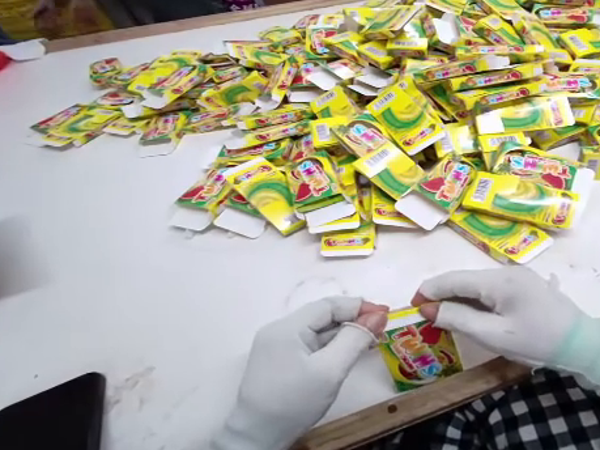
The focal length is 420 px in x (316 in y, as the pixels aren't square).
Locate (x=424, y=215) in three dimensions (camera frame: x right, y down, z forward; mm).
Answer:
(132, -12, 429)

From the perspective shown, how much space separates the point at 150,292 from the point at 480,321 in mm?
371

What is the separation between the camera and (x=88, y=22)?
1.987 meters

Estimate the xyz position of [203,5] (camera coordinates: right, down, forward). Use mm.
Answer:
(-411, -1272, 1846)

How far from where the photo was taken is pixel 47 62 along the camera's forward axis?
1087 millimetres

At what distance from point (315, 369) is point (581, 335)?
0.168 metres

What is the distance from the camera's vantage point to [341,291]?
0.451m

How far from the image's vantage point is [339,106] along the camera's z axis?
559mm

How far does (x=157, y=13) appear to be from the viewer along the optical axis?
1933 millimetres

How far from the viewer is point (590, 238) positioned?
38.0 centimetres

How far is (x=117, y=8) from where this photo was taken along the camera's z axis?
91.63 inches

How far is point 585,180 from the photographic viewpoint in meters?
0.408

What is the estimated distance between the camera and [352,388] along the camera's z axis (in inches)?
14.79

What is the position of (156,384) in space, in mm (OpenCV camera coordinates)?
(-109, 176, 452)
